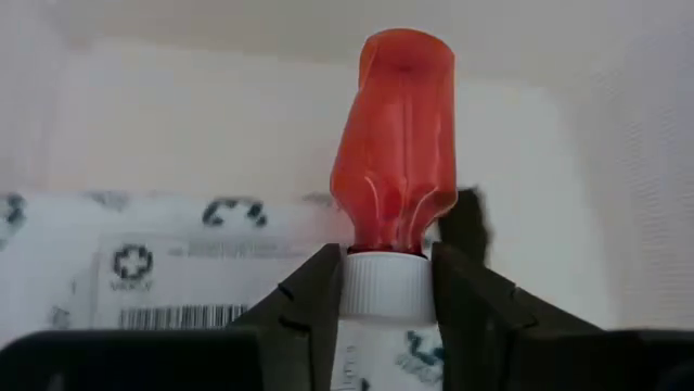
- point (536,241) depth from viewpoint: 225 millimetres
- lens-to-point (82,25) distance: 190 millimetres
- point (315,294) distance from lens: 71 millimetres
- point (304,268) distance to camera: 85 millimetres
- further back: point (666,255) or point (573,21): Point (666,255)
- camera-to-point (637,23) distance: 199 millimetres
- point (536,241) to point (315,294) straight line: 200 millimetres
